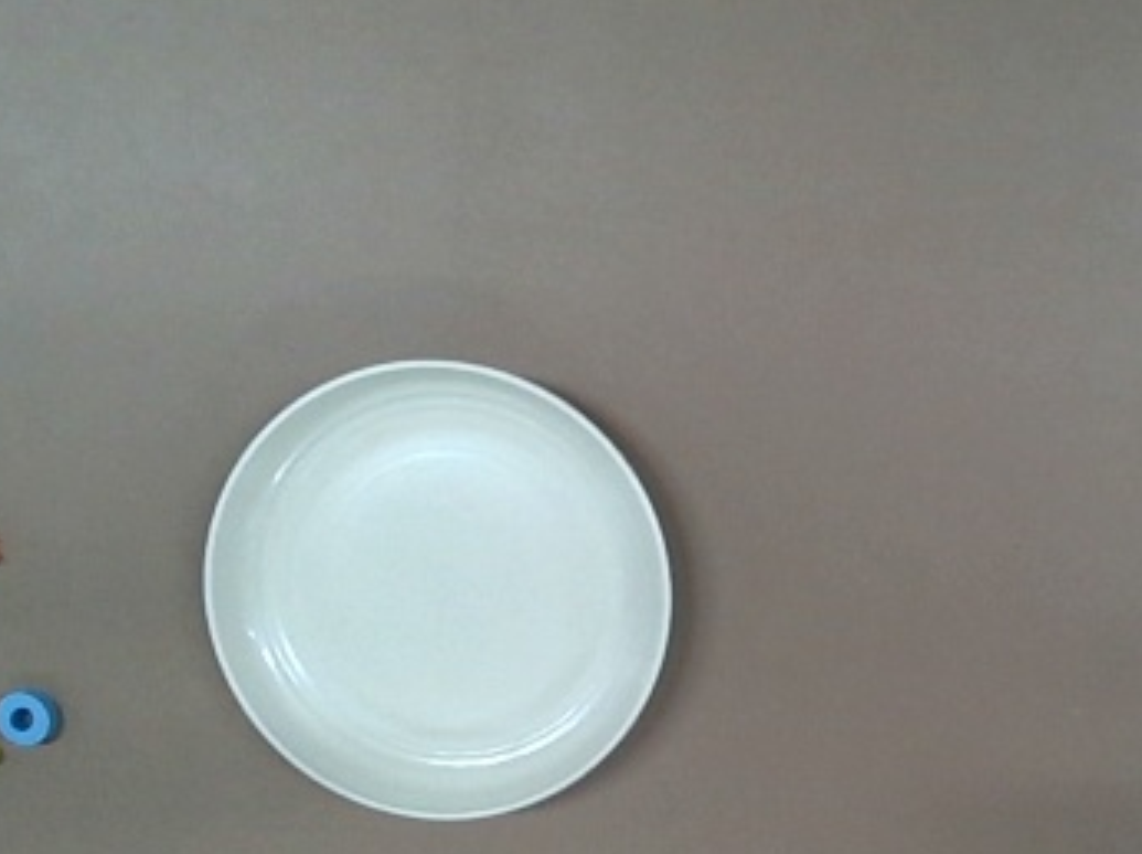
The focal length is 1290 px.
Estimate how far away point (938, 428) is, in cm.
54.9
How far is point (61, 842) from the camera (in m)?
0.594
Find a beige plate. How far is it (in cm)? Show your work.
Pixel: (441, 590)
Edge pixels: (203, 590), (673, 590)
Size in pixels = 673 - 203 = 470 px
Actual size ~ 20.1 cm
Depth = focal length * actual size / size in pixels = 1290 * 20.1 / 470 = 55.2 cm
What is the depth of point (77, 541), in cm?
56.9
